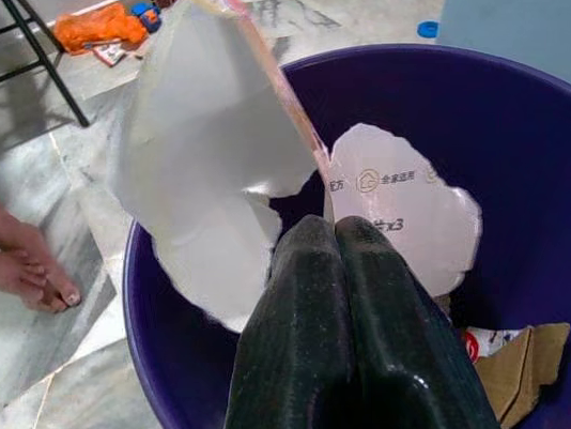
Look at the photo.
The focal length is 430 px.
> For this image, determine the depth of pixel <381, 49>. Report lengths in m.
0.266 m from the camera.
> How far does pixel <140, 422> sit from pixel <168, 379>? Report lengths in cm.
Approximately 60.5 cm.
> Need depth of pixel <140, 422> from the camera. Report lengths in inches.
It's 28.3 in away.
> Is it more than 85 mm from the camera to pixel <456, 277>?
Yep.
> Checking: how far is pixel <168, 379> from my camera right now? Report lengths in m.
0.204 m from the camera.
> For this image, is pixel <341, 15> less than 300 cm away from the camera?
Yep.
